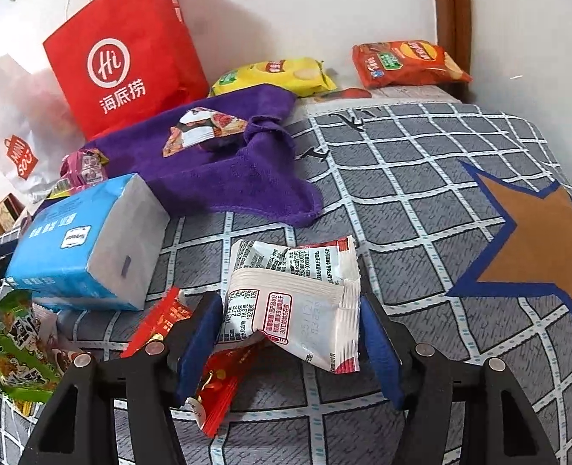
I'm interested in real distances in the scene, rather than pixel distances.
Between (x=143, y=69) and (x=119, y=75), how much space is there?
0.047 metres

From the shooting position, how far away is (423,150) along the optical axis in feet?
0.650

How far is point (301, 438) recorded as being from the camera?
8.5cm

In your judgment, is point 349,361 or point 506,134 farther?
point 506,134

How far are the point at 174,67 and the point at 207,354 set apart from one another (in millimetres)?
368

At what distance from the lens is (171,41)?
265 millimetres

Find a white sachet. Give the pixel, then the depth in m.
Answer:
[297, 302], 0.104 m

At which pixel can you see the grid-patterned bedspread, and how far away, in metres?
(392,178), 0.180 metres

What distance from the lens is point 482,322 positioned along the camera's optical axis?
9.6 centimetres

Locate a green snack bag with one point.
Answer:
(18, 344)

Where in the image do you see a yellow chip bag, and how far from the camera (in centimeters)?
(274, 76), 33.1 centimeters

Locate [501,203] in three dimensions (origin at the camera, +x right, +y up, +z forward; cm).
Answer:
(15.6, 2.1, 14.2)

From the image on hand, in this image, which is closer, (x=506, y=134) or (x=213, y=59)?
(x=506, y=134)

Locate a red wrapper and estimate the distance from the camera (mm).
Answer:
(217, 371), 105 mm

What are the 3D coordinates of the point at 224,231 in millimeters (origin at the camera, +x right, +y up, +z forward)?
(-43, 1, 181)

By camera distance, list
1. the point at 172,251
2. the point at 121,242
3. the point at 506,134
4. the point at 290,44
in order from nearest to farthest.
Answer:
the point at 121,242 < the point at 172,251 < the point at 506,134 < the point at 290,44

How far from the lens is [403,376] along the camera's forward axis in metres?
0.064

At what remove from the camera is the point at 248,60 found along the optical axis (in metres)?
0.390

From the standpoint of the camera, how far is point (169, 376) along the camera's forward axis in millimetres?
64

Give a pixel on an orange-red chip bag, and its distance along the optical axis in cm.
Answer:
(406,64), 31.5 cm

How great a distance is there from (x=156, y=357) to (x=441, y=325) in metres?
0.119

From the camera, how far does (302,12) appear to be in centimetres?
32.8

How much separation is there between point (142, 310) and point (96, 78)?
38.2cm
